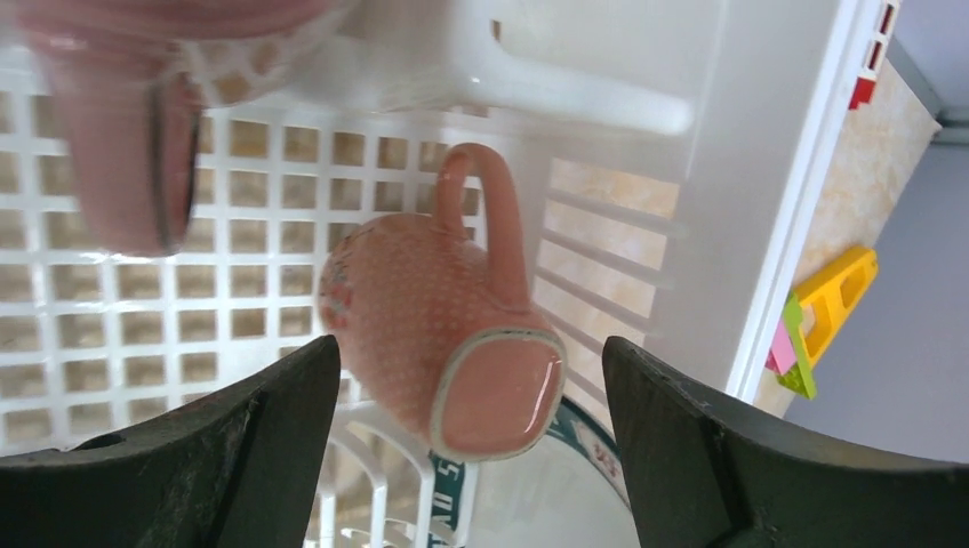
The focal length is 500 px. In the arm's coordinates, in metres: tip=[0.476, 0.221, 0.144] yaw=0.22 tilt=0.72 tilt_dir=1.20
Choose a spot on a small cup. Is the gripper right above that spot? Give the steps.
Small cup: at (434, 320)
Going straight down, the gripper lands at: (471, 345)
Gap right in the picture ≈ -0.006 m
Gap up in the picture ≈ 0.004 m
Picture right, in the arm's axes = (cos(yaw), sin(yaw)) = (cos(0.22), sin(0.22)) = (0.976, 0.218)
Picture up, in the arm's axes = (-sin(yaw), cos(yaw)) = (-0.218, 0.976)
Move = gap right × picture right + gap up × picture up = -0.006 × (0.976, 0.218) + 0.004 × (-0.218, 0.976) = (-0.007, 0.003) m
New position = tip + move = (0.476, 0.221) + (-0.007, 0.003) = (0.469, 0.224) m
Length of the move = √((-0.007)² + 0.003²) = 0.008 m
Lined up (within 0.02 m)? 0.008 < 0.02, so yes
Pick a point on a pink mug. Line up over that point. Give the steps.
Pink mug: at (115, 148)
Going straight down, the gripper lands at: (471, 345)
Gap right in the picture ≈ -0.077 m
Gap up in the picture ≈ 0.058 m
Picture right, in the arm's axes = (cos(yaw), sin(yaw)) = (cos(0.22), sin(0.22)) = (0.976, 0.218)
Picture up, in the arm's axes = (-sin(yaw), cos(yaw)) = (-0.218, 0.976)
Move = gap right × picture right + gap up × picture up = -0.077 × (0.976, 0.218) + 0.058 × (-0.218, 0.976) = (-0.088, 0.040) m
New position = tip + move = (0.476, 0.221) + (-0.088, 0.040) = (0.388, 0.261) m
Length of the move = √((-0.088)² + 0.040²) = 0.097 m
Lined up before moving (within 0.02 m)? 0.097 ≥ 0.02, so no
